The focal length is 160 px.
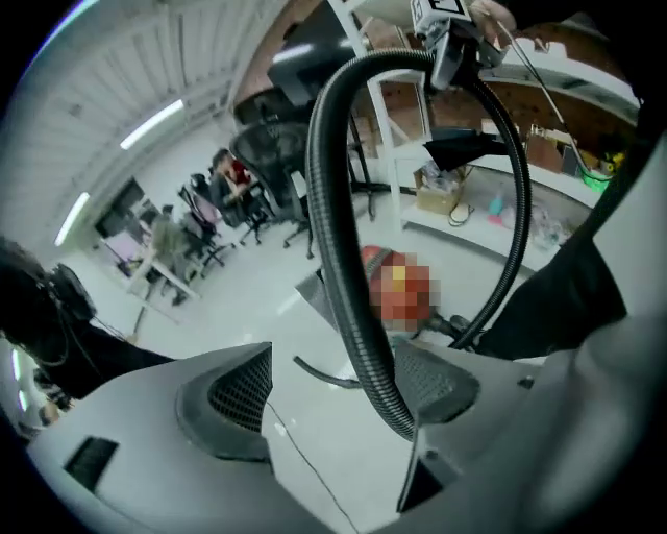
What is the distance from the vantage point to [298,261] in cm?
137.6

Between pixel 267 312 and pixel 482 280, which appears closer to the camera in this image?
pixel 482 280

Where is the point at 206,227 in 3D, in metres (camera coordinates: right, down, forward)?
(-1.700, -0.509, 1.717)

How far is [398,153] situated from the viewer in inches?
29.68

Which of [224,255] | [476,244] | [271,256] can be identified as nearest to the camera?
[476,244]

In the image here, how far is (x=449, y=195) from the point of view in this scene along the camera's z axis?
2.530ft

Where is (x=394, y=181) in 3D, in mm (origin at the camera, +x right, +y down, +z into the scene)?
(380, -547, 916)

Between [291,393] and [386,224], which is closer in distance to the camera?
[291,393]

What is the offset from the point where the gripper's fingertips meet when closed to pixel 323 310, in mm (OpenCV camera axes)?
(-60, 138, 562)

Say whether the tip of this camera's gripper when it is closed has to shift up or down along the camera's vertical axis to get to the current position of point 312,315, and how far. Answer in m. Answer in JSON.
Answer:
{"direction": "down", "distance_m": 0.259}

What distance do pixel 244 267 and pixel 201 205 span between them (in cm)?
106.3

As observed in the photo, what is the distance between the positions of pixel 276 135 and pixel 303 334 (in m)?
1.225

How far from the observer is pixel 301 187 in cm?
99.0

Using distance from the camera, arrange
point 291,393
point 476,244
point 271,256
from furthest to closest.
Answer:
1. point 271,256
2. point 476,244
3. point 291,393

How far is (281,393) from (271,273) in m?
0.984

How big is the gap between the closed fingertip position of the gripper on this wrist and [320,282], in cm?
50.6

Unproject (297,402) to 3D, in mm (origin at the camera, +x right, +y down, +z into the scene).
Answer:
(-193, 690, 644)

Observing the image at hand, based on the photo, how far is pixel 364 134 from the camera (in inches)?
54.83

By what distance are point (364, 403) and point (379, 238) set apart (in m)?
1.098

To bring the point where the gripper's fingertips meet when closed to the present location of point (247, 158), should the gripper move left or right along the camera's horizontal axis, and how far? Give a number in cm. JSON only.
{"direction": "left", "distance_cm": 55.2}

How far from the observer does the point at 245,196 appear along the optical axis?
1.595m

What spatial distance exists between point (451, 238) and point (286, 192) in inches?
48.43

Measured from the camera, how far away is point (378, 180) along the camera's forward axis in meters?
1.732

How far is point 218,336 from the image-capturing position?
1097mm

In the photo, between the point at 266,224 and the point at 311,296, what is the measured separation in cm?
202.9

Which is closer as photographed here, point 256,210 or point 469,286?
point 469,286

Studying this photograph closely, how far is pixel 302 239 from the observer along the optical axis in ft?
5.236
